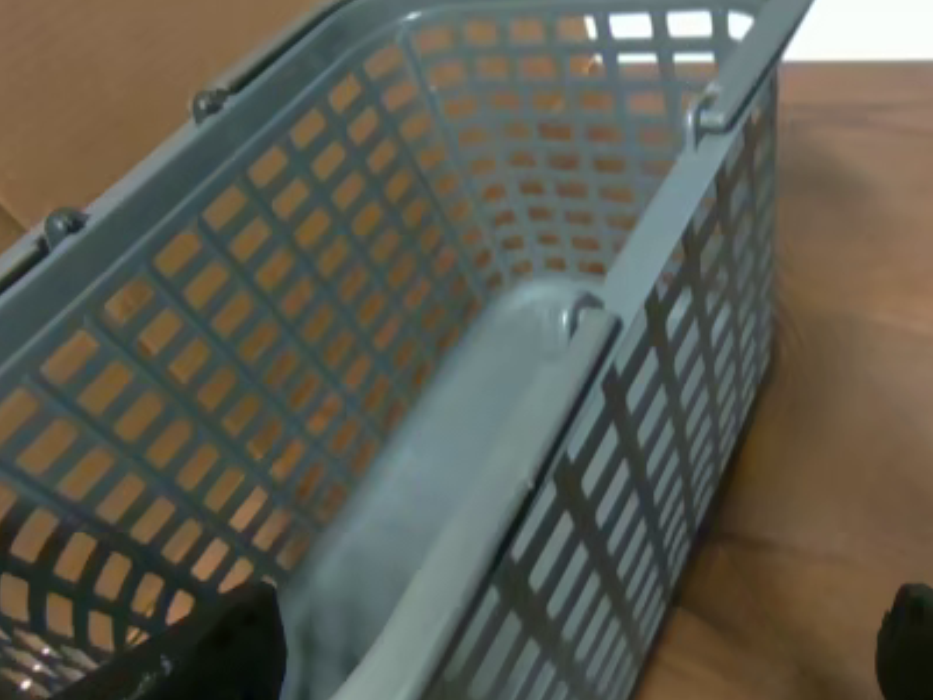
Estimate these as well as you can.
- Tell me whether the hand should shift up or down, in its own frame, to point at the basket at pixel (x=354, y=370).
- Down
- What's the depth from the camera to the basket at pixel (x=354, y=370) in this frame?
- 495 mm
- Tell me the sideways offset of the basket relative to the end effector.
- Left: 145 mm
